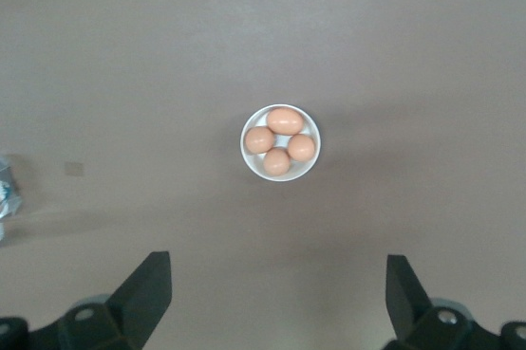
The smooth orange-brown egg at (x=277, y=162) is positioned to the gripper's left.
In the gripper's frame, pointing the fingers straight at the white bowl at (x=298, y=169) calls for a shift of 0.3 centimetres to the right and 4.9 centimetres down.
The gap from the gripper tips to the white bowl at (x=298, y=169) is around 39.9 centimetres.
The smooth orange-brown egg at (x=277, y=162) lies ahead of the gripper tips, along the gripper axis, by 38.4 centimetres.
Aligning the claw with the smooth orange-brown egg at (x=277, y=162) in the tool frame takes 2.8 centimetres to the left and 3.6 centimetres down.
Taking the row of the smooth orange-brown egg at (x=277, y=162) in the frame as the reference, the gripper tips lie below it.
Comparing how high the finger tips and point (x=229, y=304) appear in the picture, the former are higher.
